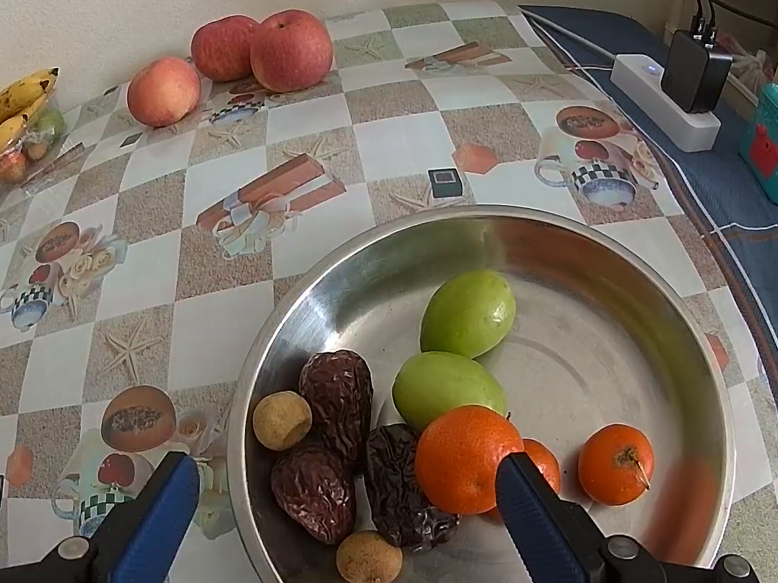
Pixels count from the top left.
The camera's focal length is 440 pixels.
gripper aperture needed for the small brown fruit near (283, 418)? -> 0.025 meters
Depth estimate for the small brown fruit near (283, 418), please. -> 0.179 meters
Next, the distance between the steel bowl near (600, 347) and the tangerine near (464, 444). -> 0.114 meters
